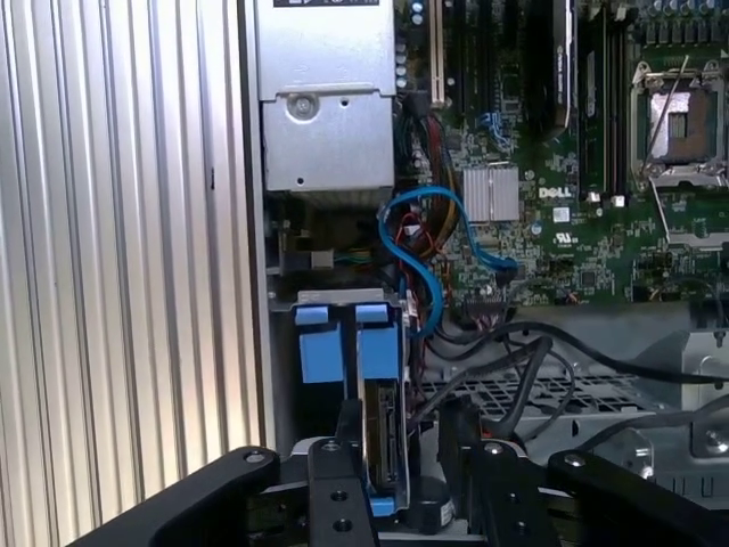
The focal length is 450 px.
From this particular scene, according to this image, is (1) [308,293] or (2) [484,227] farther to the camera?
(2) [484,227]

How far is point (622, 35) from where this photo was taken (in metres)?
0.349

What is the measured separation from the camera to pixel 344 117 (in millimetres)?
217

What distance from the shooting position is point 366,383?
241mm

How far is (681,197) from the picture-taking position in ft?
1.203

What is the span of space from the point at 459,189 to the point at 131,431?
1.145 feet

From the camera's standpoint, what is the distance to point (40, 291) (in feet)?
1.268

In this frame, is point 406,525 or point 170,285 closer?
point 406,525

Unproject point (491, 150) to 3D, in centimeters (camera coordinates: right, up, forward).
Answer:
(10.2, 10.3, 36.0)

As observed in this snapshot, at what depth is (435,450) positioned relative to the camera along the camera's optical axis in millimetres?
296

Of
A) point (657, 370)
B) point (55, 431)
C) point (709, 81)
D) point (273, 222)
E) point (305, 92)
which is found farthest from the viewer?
point (55, 431)

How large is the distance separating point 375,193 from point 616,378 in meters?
0.269

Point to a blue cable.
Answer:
(427, 277)

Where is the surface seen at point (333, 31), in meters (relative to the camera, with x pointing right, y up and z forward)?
(-0.015, 0.118, 0.214)

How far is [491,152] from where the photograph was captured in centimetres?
36.0

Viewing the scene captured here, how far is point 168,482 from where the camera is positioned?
0.398 meters

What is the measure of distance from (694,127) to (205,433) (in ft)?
1.585

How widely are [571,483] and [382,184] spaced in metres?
0.154
